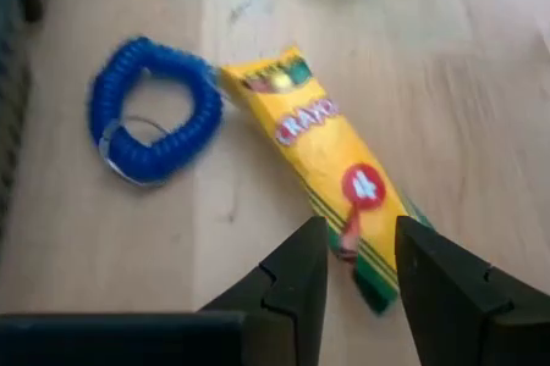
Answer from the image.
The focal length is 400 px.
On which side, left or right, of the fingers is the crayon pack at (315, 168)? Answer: left
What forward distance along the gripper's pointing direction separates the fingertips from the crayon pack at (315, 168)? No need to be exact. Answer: around 2 cm
